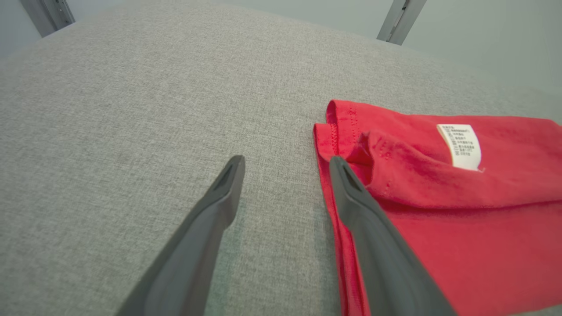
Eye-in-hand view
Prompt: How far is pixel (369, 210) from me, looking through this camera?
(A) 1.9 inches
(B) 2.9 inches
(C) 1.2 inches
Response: (B)

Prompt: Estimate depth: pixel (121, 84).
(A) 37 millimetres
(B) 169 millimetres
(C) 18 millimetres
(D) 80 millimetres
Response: (B)

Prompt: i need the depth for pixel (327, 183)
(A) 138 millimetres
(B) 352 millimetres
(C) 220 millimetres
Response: (A)

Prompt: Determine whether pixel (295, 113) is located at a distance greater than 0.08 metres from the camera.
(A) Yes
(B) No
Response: (A)

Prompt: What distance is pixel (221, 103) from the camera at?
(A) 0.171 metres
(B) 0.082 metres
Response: (A)

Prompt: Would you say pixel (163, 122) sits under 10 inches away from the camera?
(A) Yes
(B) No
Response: (A)

